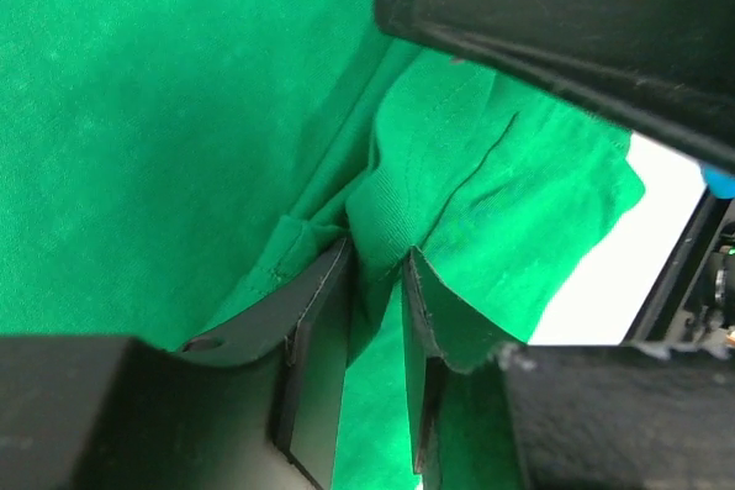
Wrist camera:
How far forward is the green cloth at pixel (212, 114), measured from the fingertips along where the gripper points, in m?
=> 0.021 metres in the pointing direction.
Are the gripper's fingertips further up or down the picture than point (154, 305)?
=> In the picture, the gripper's fingertips appear further up.
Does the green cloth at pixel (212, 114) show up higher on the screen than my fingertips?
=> Yes.
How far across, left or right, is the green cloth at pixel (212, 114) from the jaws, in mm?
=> Best guess: 45 millimetres to the left.
